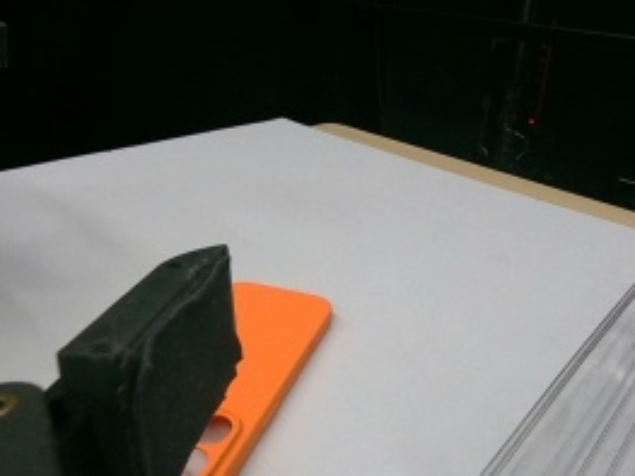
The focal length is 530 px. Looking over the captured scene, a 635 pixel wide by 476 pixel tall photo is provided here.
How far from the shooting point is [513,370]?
27.9 cm

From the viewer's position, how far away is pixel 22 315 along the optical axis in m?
0.341

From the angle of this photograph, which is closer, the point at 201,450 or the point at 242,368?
the point at 201,450

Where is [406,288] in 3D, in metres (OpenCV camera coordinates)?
(0.062, 0.035, 0.356)

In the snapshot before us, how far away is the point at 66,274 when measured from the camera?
38.2 centimetres

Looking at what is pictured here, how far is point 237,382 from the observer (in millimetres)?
264

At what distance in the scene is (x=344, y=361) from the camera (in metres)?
0.292

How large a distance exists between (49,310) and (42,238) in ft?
0.354

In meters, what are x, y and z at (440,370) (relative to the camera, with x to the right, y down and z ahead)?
(0.068, 0.073, 0.282)

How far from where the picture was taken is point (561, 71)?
1.916 meters

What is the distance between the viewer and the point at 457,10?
60.80 inches

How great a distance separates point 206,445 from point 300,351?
0.070 m

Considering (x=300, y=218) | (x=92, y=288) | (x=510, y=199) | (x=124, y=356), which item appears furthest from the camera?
(x=510, y=199)

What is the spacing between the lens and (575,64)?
185.8 cm

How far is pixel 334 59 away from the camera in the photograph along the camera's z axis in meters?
1.527

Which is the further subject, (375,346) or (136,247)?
(136,247)

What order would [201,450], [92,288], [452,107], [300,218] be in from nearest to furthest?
[201,450]
[92,288]
[300,218]
[452,107]

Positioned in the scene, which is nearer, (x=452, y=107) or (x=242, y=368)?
(x=242, y=368)

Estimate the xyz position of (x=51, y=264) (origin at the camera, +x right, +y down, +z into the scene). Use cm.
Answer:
(-18.3, 1.9, 39.3)

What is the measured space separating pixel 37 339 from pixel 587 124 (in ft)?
6.567

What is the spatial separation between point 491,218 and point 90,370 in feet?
1.421

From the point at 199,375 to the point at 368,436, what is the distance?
0.184 metres

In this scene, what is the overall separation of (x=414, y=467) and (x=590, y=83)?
198.4 cm
